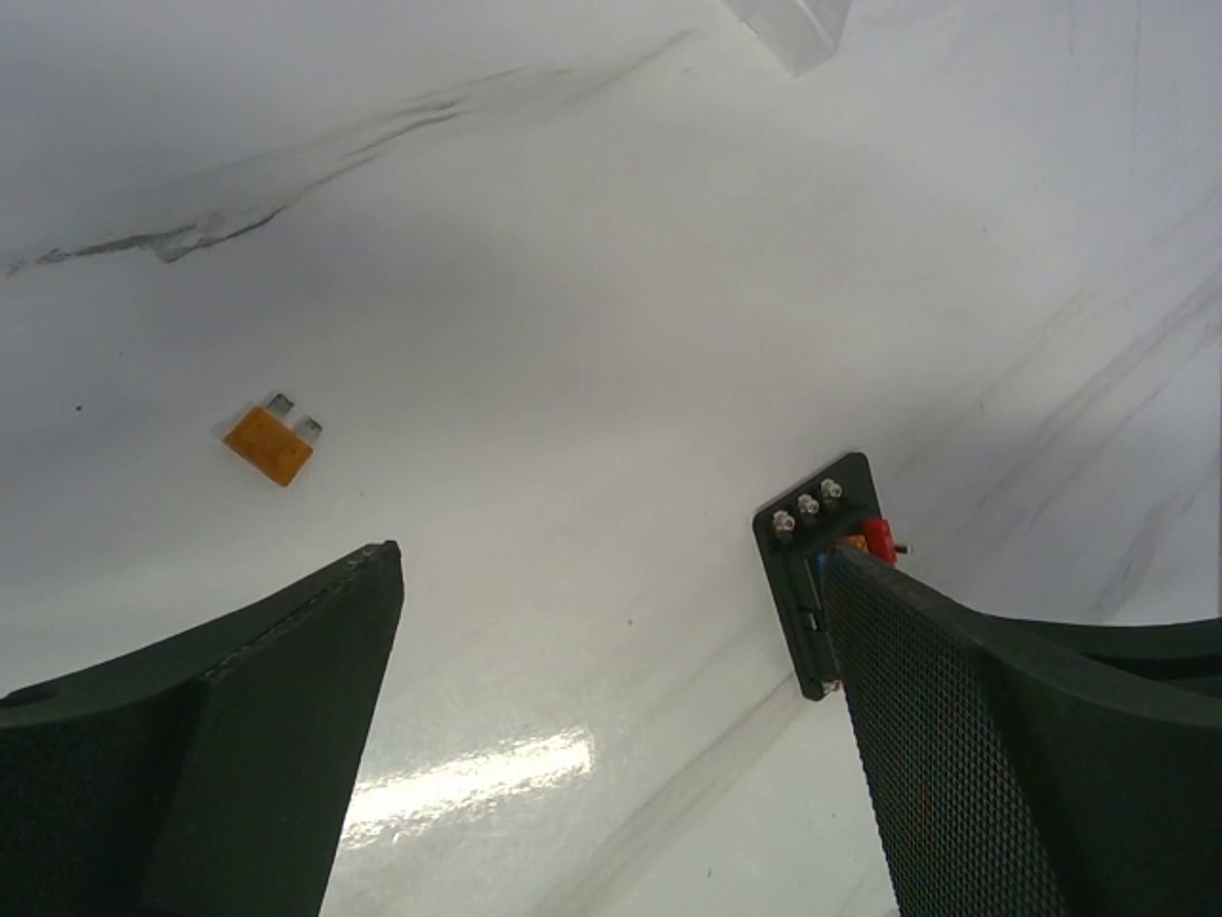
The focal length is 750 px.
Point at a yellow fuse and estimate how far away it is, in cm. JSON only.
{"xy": [277, 449], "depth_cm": 19.3}
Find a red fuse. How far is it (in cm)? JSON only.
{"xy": [875, 530], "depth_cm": 29.0}
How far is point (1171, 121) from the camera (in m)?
0.516
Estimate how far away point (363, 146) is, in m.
0.205
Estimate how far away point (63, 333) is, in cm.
16.8
